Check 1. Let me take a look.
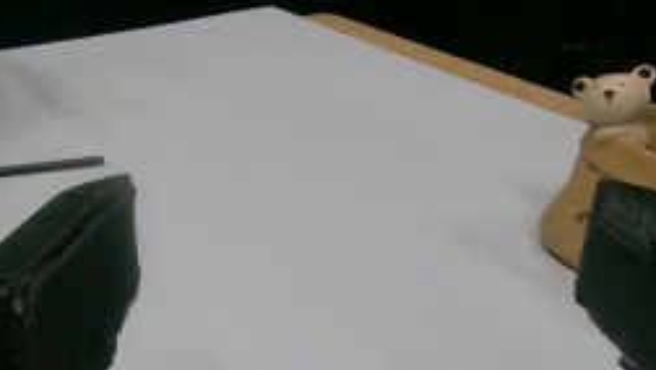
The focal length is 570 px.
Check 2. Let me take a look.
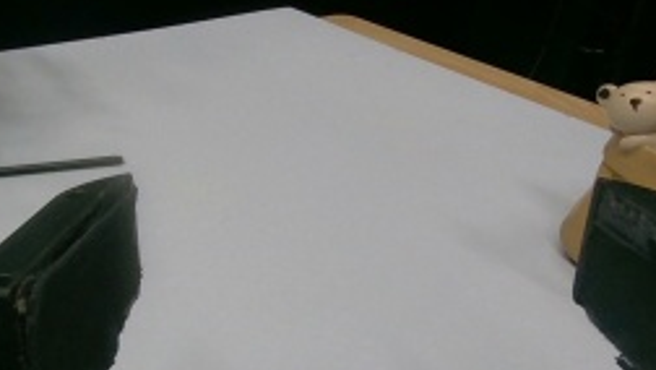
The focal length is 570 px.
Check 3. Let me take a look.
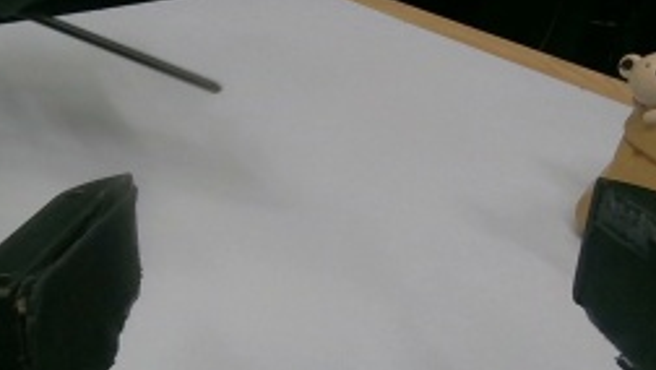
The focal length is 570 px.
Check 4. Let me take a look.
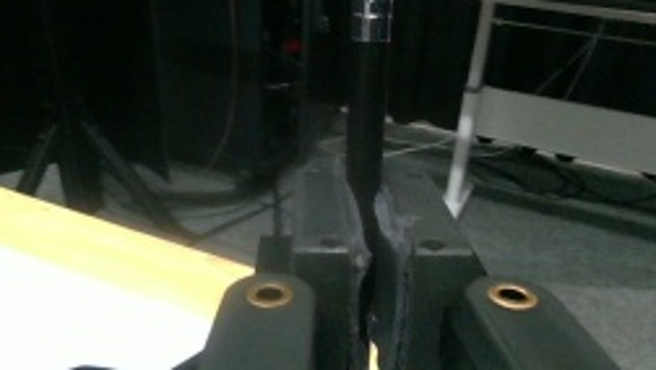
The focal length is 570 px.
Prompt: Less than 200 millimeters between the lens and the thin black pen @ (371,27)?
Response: yes

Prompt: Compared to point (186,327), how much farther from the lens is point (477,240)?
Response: ~1274 millimeters

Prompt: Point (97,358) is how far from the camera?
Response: ~403 millimeters

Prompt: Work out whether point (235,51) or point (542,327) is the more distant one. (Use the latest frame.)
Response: point (235,51)

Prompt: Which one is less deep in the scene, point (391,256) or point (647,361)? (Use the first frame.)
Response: point (647,361)

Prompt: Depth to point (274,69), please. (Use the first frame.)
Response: ~537 millimeters

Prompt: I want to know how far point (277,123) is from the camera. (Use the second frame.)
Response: ~441 millimeters

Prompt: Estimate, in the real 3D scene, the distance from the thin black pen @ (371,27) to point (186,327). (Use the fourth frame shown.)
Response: ~389 millimeters

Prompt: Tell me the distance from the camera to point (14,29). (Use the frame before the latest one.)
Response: ~519 millimeters

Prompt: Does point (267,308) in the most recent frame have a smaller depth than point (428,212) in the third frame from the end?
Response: yes

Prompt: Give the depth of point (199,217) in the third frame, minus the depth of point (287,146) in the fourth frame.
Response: -1560 millimeters

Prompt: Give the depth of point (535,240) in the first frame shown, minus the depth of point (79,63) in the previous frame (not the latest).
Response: -136 millimeters

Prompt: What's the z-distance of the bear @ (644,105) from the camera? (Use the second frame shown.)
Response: ~257 millimeters

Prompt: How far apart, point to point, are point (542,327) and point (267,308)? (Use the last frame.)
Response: ~32 millimeters

